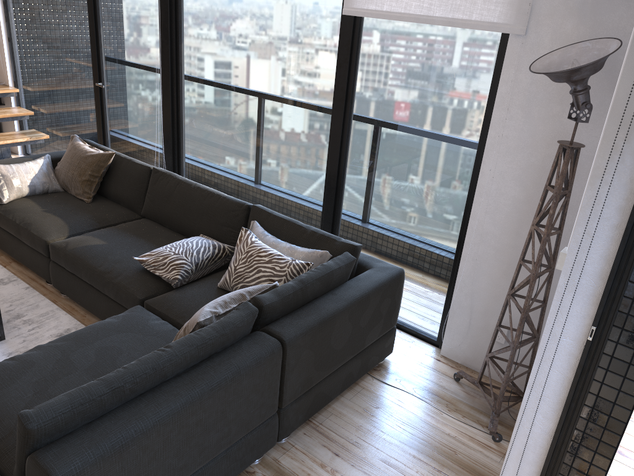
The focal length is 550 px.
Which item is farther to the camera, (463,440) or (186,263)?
(186,263)

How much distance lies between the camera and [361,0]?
2.95 metres

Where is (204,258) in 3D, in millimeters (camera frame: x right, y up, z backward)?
(-634, -66, -3099)

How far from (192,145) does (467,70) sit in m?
2.31

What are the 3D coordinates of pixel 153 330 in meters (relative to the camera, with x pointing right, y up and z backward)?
(-0.77, -0.40, -2.59)

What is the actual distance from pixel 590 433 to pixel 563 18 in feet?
5.63

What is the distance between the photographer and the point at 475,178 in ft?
9.48

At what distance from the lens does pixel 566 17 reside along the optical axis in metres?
2.38

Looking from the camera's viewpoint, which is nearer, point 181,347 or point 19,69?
point 181,347

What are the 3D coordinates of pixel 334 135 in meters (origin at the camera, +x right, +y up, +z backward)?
(0.10, 0.68, -3.38)

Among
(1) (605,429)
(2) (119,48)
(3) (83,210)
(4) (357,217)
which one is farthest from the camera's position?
(2) (119,48)

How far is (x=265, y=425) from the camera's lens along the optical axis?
2.32 metres

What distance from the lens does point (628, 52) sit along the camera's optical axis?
143cm

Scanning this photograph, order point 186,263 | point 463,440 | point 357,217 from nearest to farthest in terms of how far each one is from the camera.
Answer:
point 463,440, point 186,263, point 357,217

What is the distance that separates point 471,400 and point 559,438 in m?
1.07

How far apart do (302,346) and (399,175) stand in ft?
4.35

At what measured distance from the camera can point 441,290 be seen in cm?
324

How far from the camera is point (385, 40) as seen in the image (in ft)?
9.95

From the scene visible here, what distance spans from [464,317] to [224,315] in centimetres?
146

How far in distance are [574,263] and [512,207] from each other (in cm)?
115

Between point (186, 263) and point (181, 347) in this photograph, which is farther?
point (186, 263)

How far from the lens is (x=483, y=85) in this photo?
2764 millimetres

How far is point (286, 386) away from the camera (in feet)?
7.70
